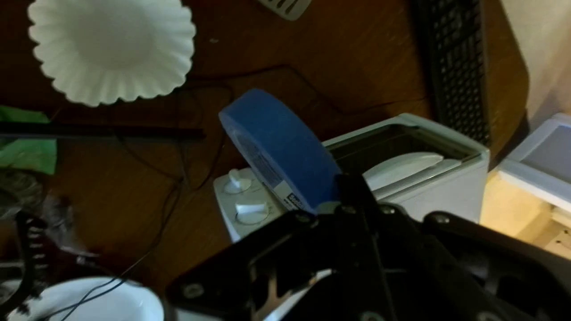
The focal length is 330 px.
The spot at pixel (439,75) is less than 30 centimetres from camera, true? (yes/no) No
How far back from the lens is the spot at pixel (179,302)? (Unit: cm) About 8 centimetres.
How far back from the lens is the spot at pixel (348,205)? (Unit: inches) Roughly 5 inches.
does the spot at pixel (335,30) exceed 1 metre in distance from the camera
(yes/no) No
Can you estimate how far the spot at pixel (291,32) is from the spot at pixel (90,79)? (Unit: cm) It's about 27 centimetres.
